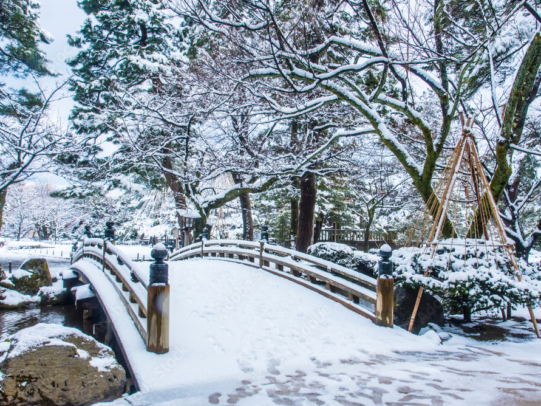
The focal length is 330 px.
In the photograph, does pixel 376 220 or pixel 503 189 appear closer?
pixel 503 189

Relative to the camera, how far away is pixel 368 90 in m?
10.2

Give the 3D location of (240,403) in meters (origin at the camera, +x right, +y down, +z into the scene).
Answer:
(-0.31, 2.09, 3.43)

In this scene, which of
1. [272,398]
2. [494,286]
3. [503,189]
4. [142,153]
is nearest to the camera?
[272,398]

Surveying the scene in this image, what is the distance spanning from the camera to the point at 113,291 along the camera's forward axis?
7253mm

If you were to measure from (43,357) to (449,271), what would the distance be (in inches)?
235

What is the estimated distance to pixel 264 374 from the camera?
4.24m

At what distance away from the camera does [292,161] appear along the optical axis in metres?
12.3

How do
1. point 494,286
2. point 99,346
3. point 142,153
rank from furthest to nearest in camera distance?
1. point 142,153
2. point 494,286
3. point 99,346

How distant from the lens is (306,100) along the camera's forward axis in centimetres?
977

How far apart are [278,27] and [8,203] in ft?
120

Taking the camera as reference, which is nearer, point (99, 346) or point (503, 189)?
point (99, 346)

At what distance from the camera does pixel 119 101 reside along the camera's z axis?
46.7ft

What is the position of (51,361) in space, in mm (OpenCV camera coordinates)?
(-2479, 1799, 3788)

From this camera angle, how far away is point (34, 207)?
3681 cm

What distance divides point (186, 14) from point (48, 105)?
9.60 m

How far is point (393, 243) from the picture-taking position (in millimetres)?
18877

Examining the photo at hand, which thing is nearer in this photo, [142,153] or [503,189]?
[503,189]

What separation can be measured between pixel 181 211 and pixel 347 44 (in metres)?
9.39

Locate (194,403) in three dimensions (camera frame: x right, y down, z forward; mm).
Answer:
(-791, 2094, 3451)

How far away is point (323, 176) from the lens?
14658 mm

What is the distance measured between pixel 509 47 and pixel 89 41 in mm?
17306

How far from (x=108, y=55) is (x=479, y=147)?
1649 cm
